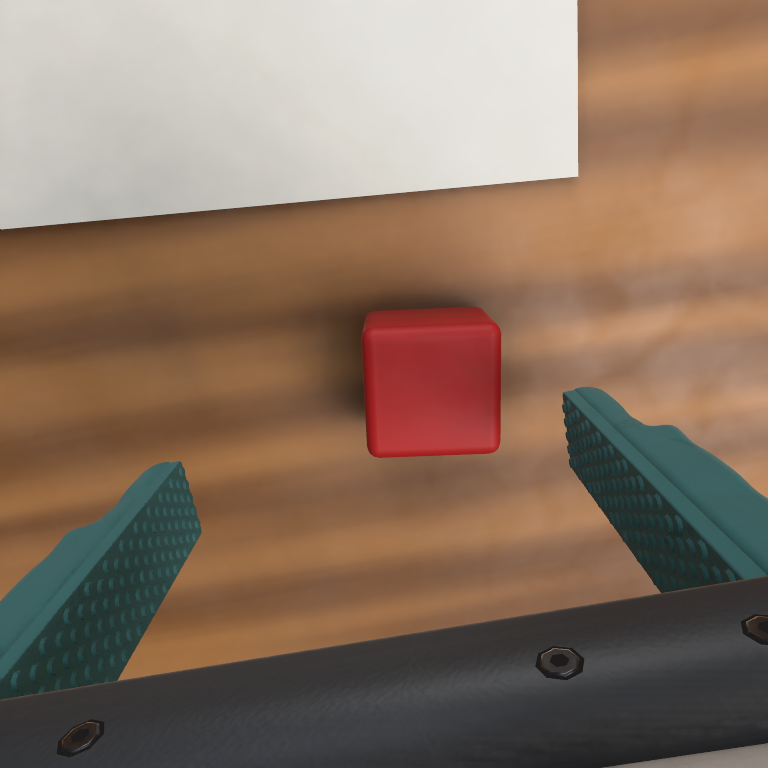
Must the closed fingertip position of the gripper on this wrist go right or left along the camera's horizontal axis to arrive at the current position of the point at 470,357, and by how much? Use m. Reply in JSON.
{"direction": "right", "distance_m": 0.029}

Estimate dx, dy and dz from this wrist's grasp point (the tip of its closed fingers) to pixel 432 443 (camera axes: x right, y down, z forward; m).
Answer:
(0.018, -0.004, 0.019)

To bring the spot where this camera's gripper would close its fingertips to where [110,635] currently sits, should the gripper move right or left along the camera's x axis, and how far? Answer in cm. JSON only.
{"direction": "left", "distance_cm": 5.4}

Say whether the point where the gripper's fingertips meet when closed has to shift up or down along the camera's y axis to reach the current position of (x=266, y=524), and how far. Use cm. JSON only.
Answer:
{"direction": "down", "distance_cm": 3.3}

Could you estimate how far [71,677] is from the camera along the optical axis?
115mm

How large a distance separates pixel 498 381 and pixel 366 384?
0.04m

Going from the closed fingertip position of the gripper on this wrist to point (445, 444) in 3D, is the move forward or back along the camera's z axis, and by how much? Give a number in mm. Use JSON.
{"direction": "forward", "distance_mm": 20}

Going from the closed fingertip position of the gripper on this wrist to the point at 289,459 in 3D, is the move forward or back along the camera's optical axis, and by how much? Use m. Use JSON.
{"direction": "forward", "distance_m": 0.062}

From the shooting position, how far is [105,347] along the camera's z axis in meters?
0.23

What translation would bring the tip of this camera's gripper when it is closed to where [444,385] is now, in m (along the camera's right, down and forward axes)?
(0.021, -0.023, 0.014)

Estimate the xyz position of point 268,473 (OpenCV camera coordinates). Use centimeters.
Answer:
(-4.5, 3.5, 24.8)

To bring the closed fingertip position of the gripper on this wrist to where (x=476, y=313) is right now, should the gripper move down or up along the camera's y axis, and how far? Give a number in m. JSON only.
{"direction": "up", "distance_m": 0.047}

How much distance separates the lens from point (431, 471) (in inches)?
9.74

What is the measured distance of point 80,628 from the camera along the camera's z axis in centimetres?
11.9

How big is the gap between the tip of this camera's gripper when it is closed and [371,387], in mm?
27

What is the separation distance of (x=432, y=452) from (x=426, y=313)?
0.157 ft

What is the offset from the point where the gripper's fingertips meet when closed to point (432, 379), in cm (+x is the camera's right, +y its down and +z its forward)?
(1.7, -2.5, 1.4)

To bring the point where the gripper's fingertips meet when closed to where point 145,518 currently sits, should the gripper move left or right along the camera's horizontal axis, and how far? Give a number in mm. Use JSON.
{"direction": "left", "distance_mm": 56}

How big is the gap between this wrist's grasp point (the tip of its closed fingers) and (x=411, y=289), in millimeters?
73

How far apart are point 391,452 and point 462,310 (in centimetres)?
5.6
